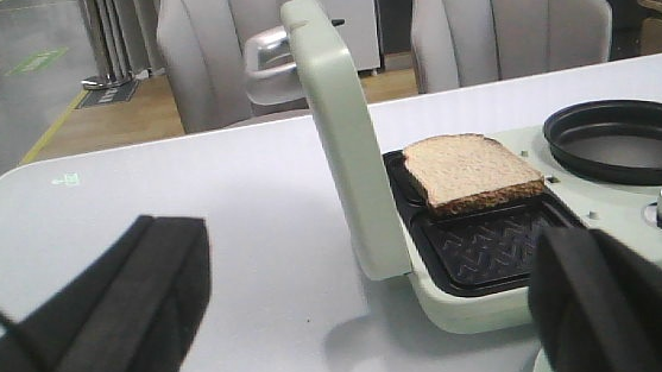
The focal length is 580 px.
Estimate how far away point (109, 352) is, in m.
0.070
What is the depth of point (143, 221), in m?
0.095
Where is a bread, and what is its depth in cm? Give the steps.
Location: (464, 174)
Endpoints: (413, 182), (522, 160)
Size in pixels = √((522 − 413)² + (182 − 160)²) = 111 px
Physical size ≈ 10.4 cm
Distance from the camera = focal length × physical size / size in pixels = 580 × 10.4 / 111 = 54.3 cm
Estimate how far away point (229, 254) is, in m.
0.583
